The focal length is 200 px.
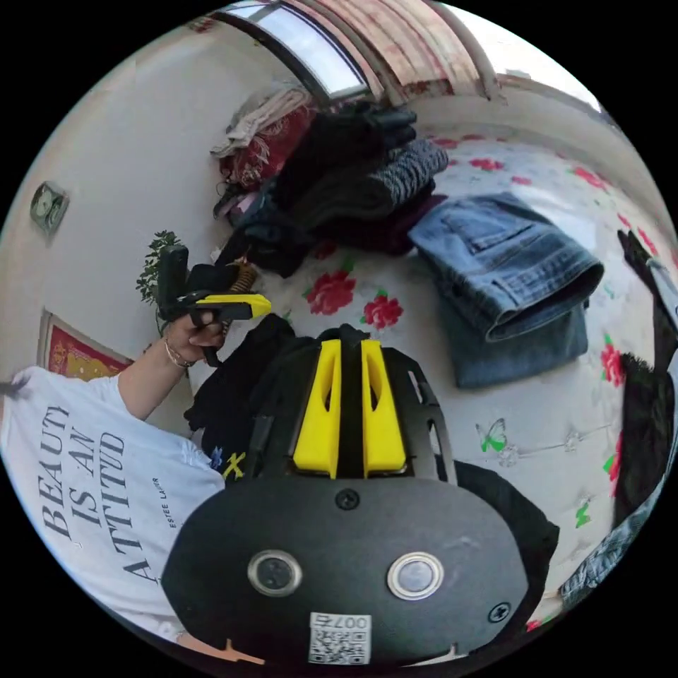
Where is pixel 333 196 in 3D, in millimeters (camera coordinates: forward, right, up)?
(365, -17, 330)

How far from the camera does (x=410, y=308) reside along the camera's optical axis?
40.8cm

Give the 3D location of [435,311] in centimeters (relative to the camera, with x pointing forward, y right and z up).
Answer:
(37.6, 19.4, 7.1)

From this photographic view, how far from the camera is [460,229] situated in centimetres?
30.4

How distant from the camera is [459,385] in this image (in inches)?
11.74

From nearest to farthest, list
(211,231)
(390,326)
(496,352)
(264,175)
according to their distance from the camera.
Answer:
(496,352) → (390,326) → (264,175) → (211,231)

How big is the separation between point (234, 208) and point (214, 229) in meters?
0.351

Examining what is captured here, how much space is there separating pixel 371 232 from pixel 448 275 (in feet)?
0.831

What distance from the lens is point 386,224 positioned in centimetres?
42.2

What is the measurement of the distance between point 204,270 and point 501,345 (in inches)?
39.85

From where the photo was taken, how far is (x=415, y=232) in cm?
39.3

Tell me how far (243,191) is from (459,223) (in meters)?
1.388

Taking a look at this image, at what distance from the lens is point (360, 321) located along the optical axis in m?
0.456

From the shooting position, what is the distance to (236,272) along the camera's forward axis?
75.8 centimetres

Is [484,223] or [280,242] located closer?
[484,223]

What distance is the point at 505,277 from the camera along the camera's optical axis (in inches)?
9.29

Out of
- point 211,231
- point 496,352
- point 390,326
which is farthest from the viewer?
point 211,231

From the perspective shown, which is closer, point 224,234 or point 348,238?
point 348,238

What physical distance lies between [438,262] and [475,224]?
121 mm

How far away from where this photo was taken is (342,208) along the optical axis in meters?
0.370

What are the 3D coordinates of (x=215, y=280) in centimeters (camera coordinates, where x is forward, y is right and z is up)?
(68.5, -51.4, 26.4)

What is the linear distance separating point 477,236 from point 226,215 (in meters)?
1.679

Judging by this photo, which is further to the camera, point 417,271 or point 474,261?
point 417,271
